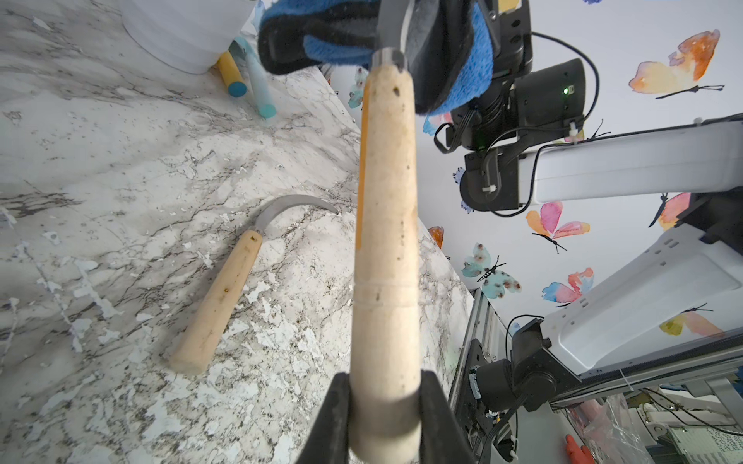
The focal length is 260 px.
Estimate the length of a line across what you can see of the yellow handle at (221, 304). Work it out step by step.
Physical span: about 2.2 cm
Edge pixels: (205, 296), (232, 310)
Apparent span = sqrt((232 - 205)^2 + (310 - 296)^2) = 30 px
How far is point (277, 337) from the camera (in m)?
0.243
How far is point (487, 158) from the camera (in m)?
0.266
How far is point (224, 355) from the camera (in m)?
0.206
